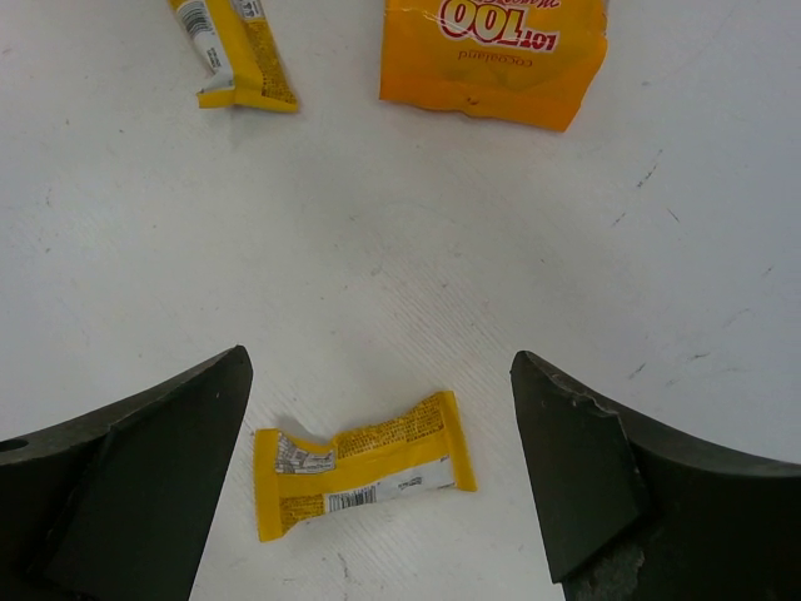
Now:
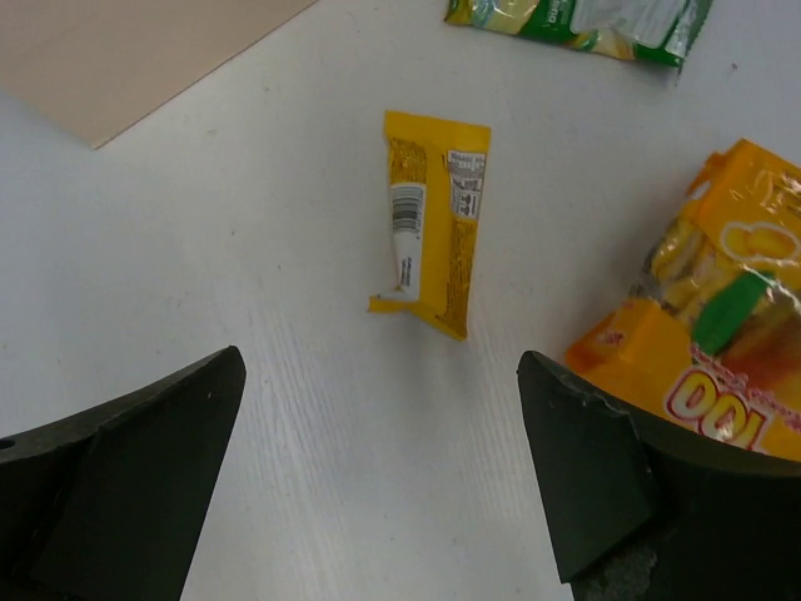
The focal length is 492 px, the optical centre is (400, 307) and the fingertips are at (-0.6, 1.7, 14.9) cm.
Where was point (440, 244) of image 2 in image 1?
[236, 35]
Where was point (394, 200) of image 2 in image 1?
[183, 19]
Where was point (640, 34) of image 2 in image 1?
out of view
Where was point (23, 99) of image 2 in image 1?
out of view
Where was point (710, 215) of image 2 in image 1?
out of view
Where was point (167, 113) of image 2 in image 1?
out of view
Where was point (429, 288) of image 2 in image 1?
[241, 65]
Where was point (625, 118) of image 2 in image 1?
out of view
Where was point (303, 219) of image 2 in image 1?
[121, 83]
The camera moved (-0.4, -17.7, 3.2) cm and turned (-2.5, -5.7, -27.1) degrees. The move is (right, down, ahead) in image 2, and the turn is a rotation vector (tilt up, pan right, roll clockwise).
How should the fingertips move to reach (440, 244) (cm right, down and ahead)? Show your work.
Match in image 1: (236, 35)
Lens distortion: small
Corrected for the turn = (236, 35) rotated by (2.5, 5.7, 27.1) degrees = (430, -23)
Shift in y = -23 − 244 = -267 px
Pixels from centre = -23 − 307 = -330 px
Depth = (focal length × move down − pixels from centre × move ahead) / shift = (492 × (-17.7) − (-330) × 3.2) / (-267) = (-8708.4 − (-1056)) / (-267) = -7652.4 / (-267) = 28.7 cm
Right of the camera = (x − centre x) × depth / focal length = (440 − 400) × 28.7 / 492 = 2.3 cm
Down from the camera = (y − centre y) × depth / focal length = (244 − 307) × 28.7 / 492 = -3.7 cm
From the fingertips = (right, down, depth) − fingertips = (2.3, -3.7, 28.7) − (-0.6, 1.7, 14.9) = (2.9, -5.4, 13.8) cm
Between the fingers? no
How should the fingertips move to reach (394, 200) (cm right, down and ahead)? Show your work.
Match in image 1: (183, 19)
Lens distortion: small
Corrected for the turn = (183, 19) rotated by (2.5, 5.7, 27.1) degrees = (390, -60)
Shift in y = -60 − 200 = -260 px
Pixels from centre = -60 − 307 = -367 px
Depth = (focal length × move down − pixels from centre × move ahead) / shift = (492 × (-17.7) − (-367) × 3.2) / (-260) = (-8708.4 − (-1174.4)) / (-260) = -7534 / (-260) = 29.0 cm
Right of the camera = (x − centre x) × depth / focal length = (394 − 400) × 29.0 / 492 = -0.4 cm
Down from the camera = (y − centre y) × depth / focal length = (200 − 307) × 29.0 / 492 = -6.3 cm
From the fingertips = (right, down, depth) − fingertips = (-0.4, -6.3, 29.0) − (-0.6, 1.7, 14.9) = (0.2, -8.0, 14.1) cm
Between the fingers? no
